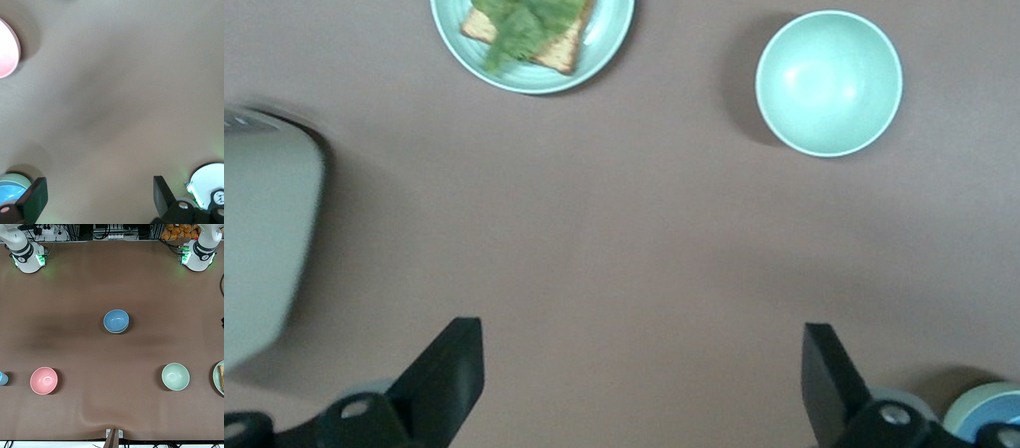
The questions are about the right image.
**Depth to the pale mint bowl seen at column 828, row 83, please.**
550 millimetres

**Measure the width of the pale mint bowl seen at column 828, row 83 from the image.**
137 millimetres

